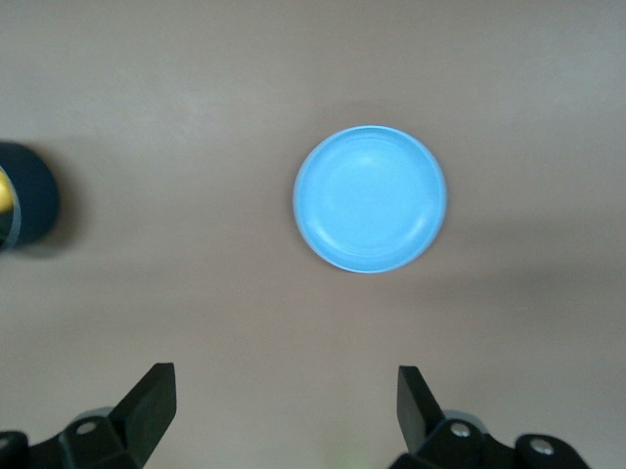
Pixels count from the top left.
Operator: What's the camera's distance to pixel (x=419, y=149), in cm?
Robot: 49.2 centimeters from the camera.
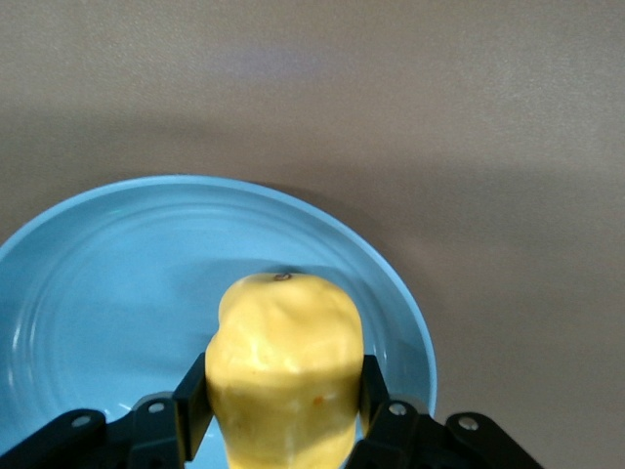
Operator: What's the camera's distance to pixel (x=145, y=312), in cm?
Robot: 16.8 centimeters from the camera.
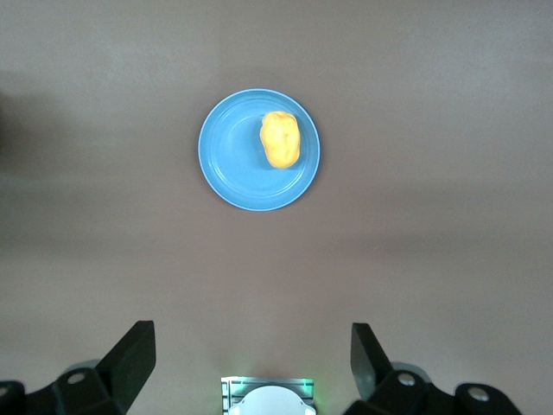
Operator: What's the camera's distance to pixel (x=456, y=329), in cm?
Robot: 65.2 centimeters from the camera.
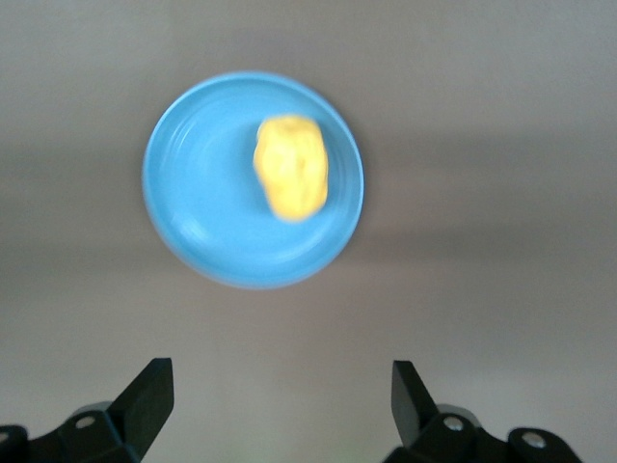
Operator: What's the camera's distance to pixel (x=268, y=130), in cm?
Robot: 29.9 centimeters from the camera.
